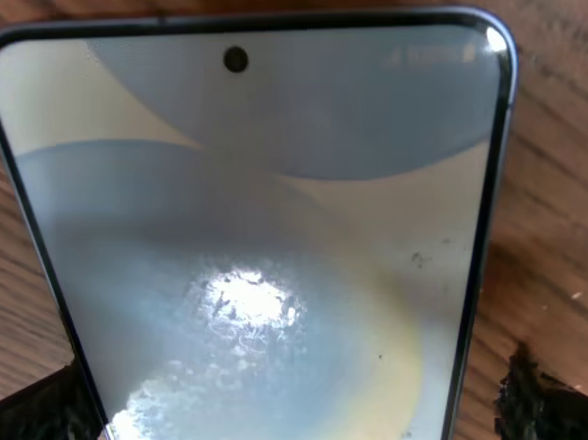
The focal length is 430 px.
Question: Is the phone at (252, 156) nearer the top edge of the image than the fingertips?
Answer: yes

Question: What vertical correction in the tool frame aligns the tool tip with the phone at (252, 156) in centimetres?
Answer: 5.4cm up

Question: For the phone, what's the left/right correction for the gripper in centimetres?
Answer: 0.8cm left

